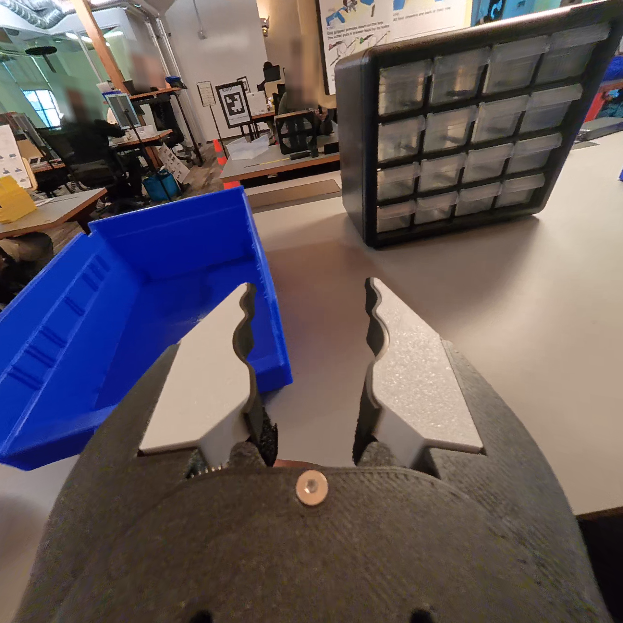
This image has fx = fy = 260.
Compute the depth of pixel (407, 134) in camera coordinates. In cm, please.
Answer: Around 30.2 centimeters.
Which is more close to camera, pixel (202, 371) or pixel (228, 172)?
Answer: Pixel (202, 371).
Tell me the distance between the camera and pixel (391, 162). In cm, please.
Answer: Around 31.9 centimeters.
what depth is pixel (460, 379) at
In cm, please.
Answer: Around 7.8 centimeters.
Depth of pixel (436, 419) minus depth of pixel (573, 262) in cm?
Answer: Around -23.8 centimeters.
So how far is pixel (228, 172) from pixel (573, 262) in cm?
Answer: Around 189.9 centimeters.
